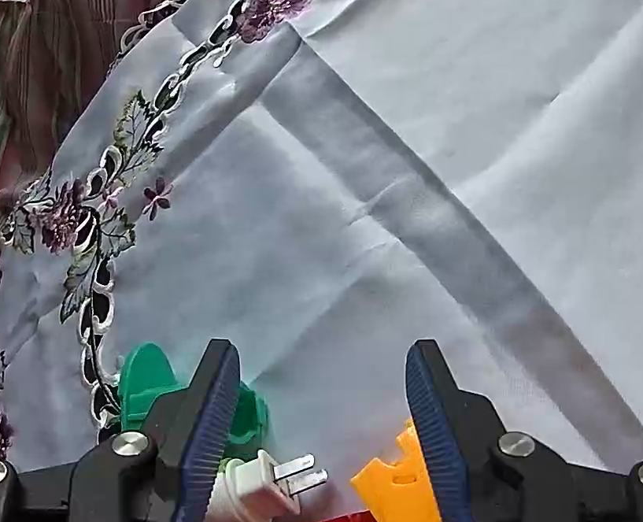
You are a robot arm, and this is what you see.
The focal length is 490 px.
* **measured distance the point at (271, 50) to the point at (294, 363) (cm):** 19.4
* **the point at (207, 36) rearward offset from the point at (294, 363) (cm):** 13.1
* **depth order the point at (520, 208) vs the point at (271, 50) - farther:** point at (271, 50)
* **distance camera to the point at (5, 150) (cm):** 56.8
